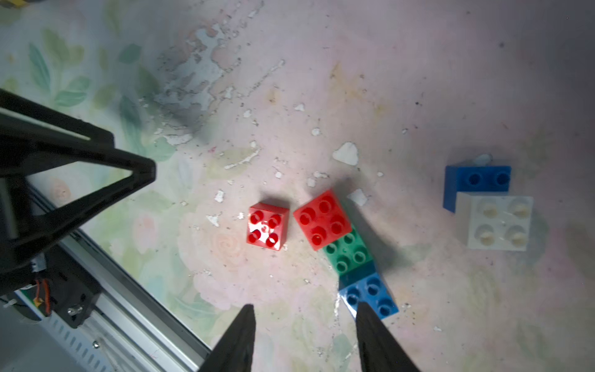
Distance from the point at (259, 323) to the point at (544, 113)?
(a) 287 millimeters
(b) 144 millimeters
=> a
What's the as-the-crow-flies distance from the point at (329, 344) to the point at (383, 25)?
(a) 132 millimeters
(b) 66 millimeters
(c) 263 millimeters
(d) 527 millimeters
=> c
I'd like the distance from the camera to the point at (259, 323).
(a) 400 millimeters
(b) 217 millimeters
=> b
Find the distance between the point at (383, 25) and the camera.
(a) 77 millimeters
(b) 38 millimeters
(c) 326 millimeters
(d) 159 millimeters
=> d
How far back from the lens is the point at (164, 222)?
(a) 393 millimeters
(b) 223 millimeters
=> b
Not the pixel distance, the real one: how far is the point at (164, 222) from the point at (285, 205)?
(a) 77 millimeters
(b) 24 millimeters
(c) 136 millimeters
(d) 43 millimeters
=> c
